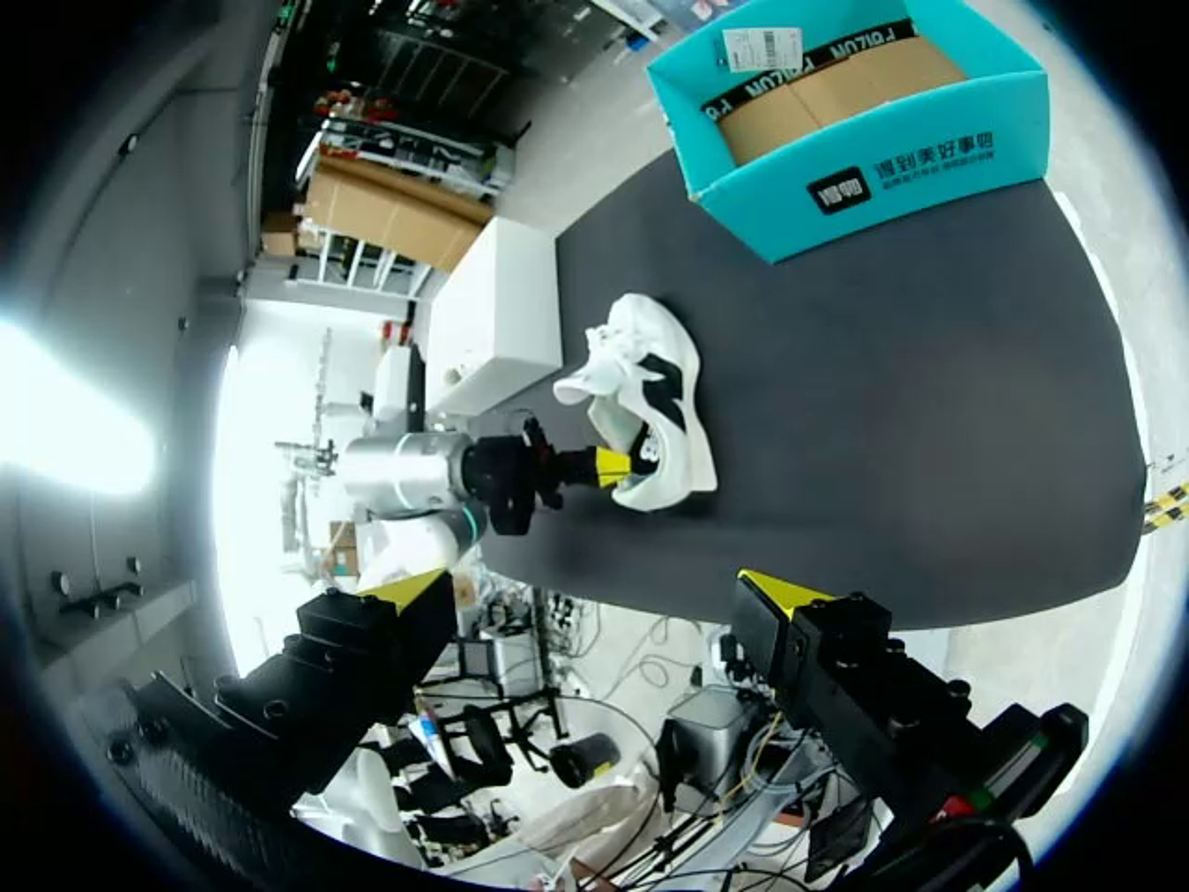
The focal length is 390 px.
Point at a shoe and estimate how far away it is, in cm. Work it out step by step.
Location: (641, 370)
Edge pixels: (600, 327), (693, 490)
Apparent size = √((693 - 600)² + (490 - 327)²) = 188 px
Actual size ≈ 23.0 cm
Depth = focal length · actual size / apparent size = 390 · 23.0 / 188 = 47.7 cm
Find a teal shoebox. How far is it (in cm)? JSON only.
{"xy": [803, 194], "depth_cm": 27.1}
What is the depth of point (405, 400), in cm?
169.1
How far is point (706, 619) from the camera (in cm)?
44.2
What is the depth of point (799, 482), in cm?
36.9
